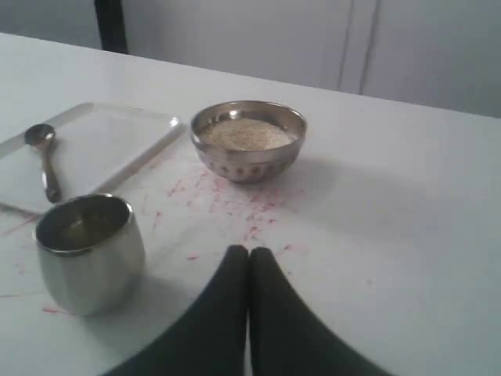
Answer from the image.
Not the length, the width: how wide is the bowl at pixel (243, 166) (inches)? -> About 5.0 in.
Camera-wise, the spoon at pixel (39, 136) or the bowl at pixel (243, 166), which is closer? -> The bowl.
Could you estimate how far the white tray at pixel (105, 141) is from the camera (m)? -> About 0.577 m.
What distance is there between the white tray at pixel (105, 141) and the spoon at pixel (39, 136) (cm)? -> About 8.8 cm.
